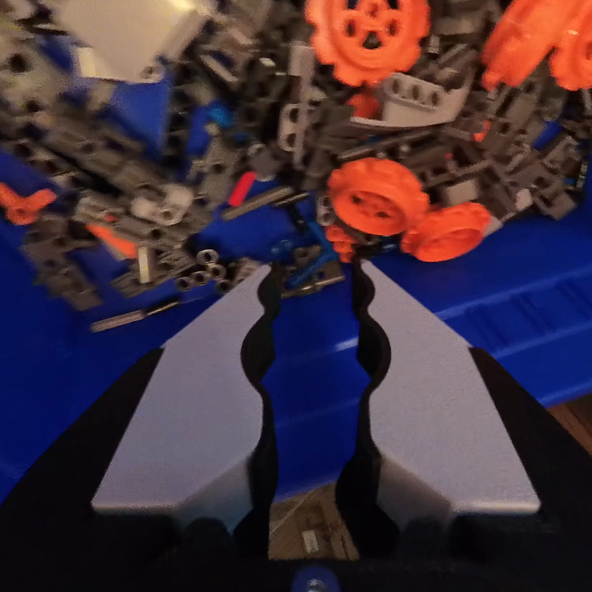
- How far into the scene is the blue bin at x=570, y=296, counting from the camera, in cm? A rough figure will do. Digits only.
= 18
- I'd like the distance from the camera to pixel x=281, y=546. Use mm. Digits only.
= 2854
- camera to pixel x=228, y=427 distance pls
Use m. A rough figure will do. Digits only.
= 0.07
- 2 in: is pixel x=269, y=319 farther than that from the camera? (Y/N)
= Y
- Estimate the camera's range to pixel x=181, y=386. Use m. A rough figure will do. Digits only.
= 0.08
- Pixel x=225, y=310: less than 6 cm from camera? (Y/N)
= N
